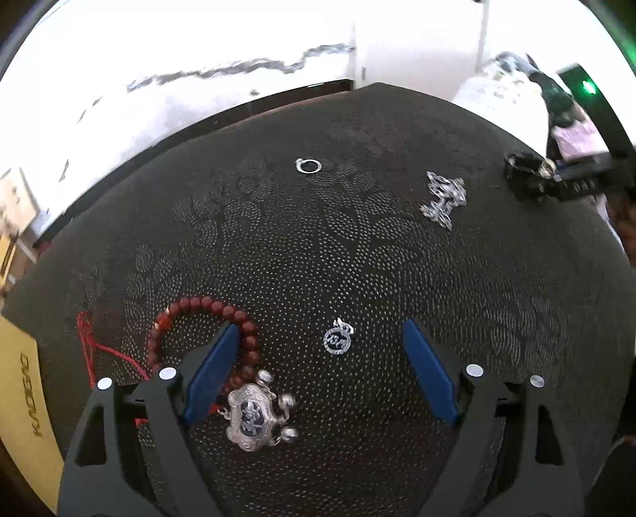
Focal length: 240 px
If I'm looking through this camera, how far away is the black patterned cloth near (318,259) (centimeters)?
Roughly 12 centimeters.
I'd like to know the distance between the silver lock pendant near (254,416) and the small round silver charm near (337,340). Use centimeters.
Roughly 5 centimeters.
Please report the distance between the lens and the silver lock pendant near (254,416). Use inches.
Roughly 3 inches.
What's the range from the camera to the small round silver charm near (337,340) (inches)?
Roughly 4 inches.
